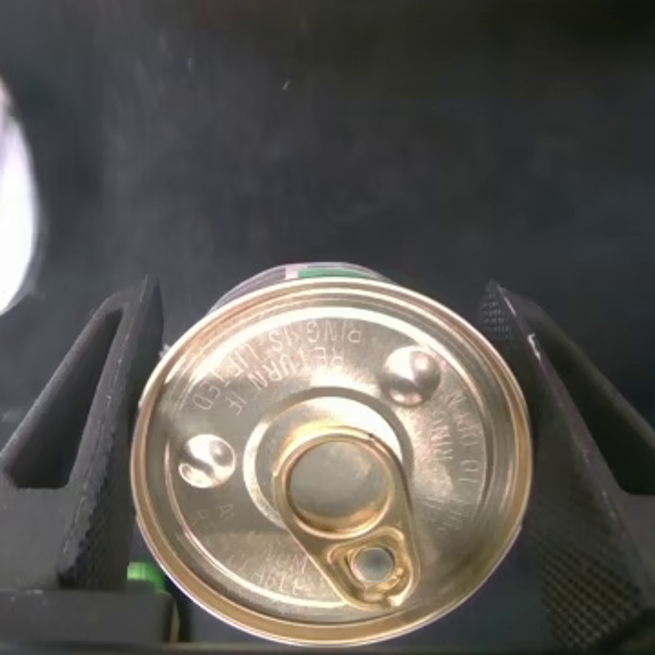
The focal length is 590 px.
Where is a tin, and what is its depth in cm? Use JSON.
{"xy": [333, 464], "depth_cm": 10.5}
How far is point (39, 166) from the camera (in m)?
0.14
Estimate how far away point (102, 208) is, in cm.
14.4
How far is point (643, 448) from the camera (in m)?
0.09
